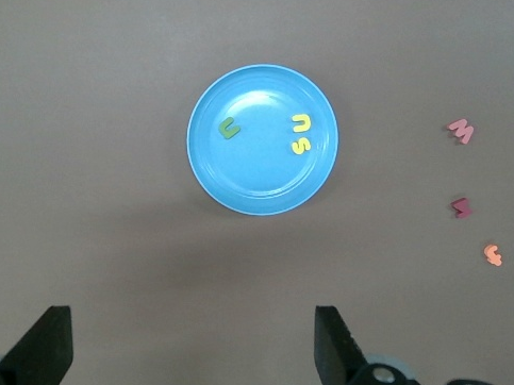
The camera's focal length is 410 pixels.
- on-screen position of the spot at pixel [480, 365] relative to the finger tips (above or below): below
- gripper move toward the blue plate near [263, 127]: 6.7 centimeters to the right / 7.0 centimeters up / 39.8 centimeters forward
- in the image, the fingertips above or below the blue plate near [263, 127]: below
